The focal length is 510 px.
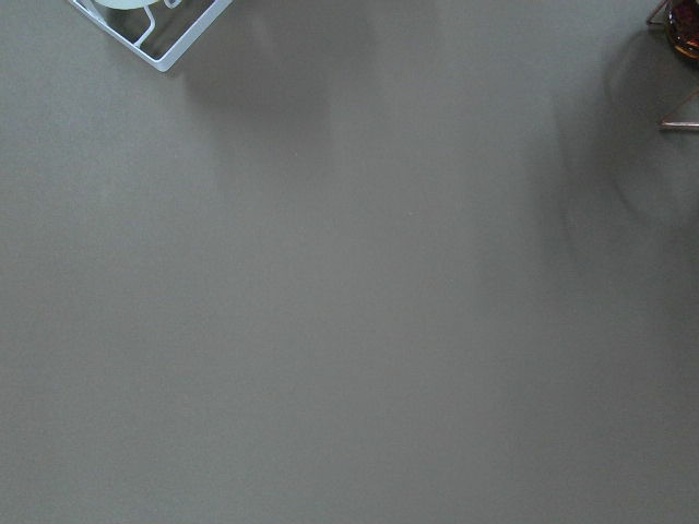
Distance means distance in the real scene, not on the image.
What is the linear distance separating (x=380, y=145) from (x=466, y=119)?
0.071m

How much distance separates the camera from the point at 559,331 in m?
0.366

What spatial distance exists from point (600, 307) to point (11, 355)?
1.396ft

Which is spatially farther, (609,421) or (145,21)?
(145,21)

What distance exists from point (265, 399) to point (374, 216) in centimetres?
15.4

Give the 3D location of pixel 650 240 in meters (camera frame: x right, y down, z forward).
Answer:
(0.225, -0.018, 0.379)

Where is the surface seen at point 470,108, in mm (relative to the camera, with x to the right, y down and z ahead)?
(94, -123, 399)

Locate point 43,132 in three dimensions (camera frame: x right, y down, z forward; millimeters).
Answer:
(-239, -103, 395)

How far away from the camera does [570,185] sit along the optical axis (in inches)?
15.25

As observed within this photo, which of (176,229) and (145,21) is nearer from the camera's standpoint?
(176,229)

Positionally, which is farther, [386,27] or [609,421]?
[386,27]

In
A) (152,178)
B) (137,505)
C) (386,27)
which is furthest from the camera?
(386,27)

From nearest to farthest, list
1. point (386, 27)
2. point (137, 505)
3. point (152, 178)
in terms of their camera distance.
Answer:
point (137, 505), point (152, 178), point (386, 27)

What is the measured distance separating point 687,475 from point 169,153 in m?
0.440

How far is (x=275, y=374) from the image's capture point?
36.0 centimetres

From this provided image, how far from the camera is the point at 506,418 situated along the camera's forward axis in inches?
13.94

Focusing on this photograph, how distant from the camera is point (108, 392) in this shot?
35.7cm

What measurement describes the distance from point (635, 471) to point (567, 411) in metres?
0.060

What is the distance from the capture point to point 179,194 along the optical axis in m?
0.385

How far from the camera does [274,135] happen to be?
15.54 inches

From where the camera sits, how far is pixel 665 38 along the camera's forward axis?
41.2 cm

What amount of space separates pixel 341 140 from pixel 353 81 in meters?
0.051

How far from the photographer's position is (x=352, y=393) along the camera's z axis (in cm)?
35.7
